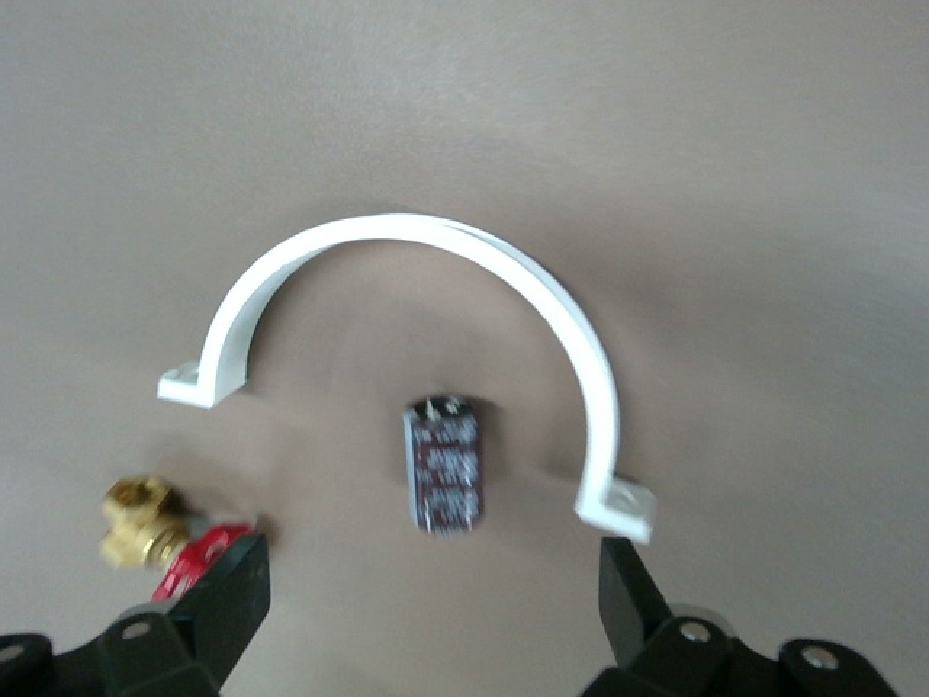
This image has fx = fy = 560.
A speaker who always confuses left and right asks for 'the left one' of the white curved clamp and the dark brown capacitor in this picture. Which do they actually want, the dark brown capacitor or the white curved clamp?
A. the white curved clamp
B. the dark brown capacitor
A.
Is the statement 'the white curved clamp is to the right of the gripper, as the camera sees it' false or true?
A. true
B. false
A.
